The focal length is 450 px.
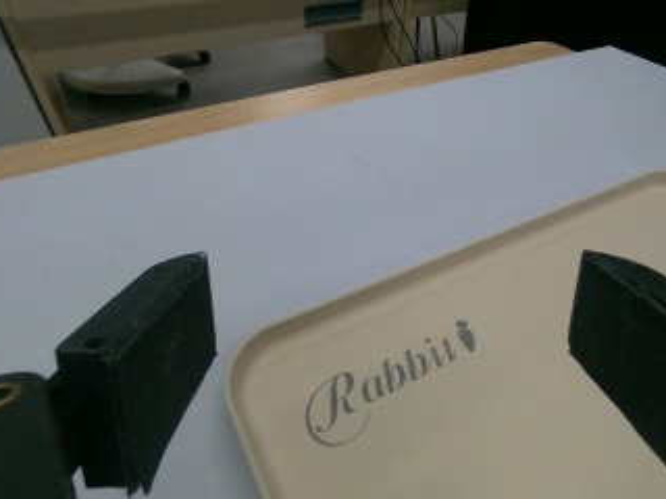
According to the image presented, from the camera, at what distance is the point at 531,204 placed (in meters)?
0.328

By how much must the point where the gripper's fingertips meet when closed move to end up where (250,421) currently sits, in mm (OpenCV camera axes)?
(-50, 70, 92)

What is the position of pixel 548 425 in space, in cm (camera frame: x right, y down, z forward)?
(9.9, 8.1, 20.3)

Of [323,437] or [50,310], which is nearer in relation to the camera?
[323,437]

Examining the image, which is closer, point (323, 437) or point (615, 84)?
point (323, 437)

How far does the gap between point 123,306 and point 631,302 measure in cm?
8.8

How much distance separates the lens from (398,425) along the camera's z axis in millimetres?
204

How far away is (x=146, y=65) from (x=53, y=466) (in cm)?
189.2

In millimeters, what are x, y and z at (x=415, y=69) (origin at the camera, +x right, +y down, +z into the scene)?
(102, -223, 556)

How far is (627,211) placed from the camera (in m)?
0.320

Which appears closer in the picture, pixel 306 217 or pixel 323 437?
pixel 323 437

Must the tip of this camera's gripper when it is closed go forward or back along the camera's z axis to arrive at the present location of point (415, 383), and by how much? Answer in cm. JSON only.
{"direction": "forward", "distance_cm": 10.6}

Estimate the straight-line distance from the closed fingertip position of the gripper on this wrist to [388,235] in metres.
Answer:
0.191

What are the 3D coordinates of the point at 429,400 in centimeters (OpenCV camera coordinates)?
(4.6, 7.2, 21.3)

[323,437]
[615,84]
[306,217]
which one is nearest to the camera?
[323,437]

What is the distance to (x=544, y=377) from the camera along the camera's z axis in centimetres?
22.1

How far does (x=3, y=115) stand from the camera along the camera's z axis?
112.0cm

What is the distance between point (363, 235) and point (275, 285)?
7.0cm

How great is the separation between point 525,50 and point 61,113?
1.295m

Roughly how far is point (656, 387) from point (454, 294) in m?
0.188

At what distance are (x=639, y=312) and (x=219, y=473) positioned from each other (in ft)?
0.569

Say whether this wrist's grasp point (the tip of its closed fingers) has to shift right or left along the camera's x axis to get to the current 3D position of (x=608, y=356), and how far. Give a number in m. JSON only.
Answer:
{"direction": "right", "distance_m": 0.041}

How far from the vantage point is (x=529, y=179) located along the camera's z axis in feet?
1.154

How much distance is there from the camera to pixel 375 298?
0.256 meters

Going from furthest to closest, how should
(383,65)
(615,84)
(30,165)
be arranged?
(383,65)
(615,84)
(30,165)

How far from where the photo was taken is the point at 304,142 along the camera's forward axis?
393 mm

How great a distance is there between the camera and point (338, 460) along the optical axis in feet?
0.634
